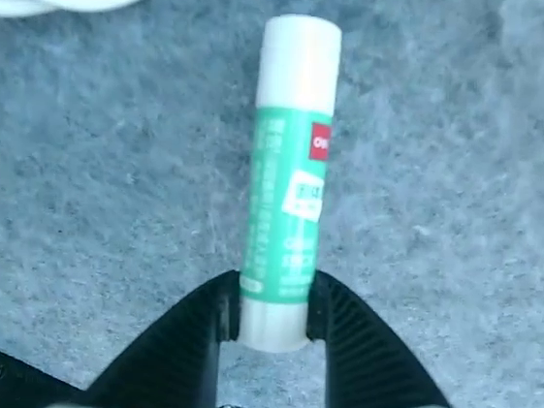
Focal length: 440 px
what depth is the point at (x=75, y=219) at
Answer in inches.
The depth is 6.8 inches.

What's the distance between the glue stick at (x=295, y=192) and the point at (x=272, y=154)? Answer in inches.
Straight line: 0.4 inches.

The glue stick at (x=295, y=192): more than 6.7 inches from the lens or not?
no

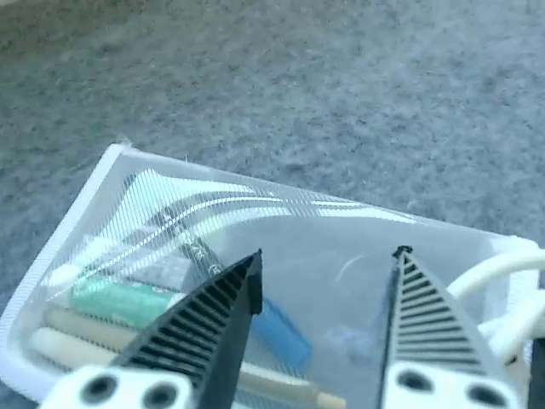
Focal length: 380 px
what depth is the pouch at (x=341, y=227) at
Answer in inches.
The depth is 8.1 inches.

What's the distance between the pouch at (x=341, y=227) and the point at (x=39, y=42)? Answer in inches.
Straight line: 11.9 inches.

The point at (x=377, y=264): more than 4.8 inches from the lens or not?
yes

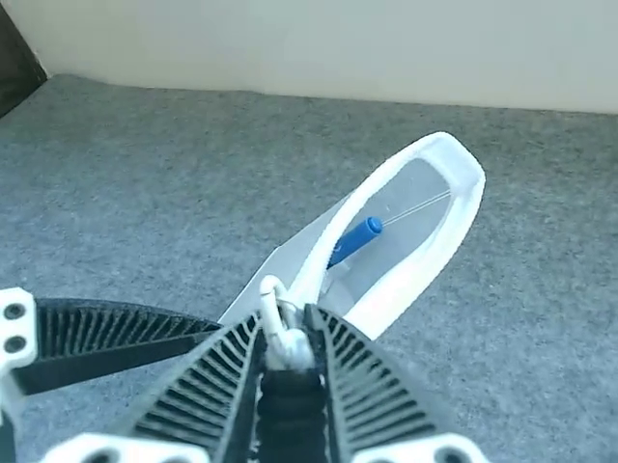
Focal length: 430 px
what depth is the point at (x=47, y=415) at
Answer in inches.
The depth is 11.9 inches.

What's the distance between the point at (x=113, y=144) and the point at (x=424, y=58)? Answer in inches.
Straight line: 14.5 inches.

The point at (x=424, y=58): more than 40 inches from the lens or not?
no

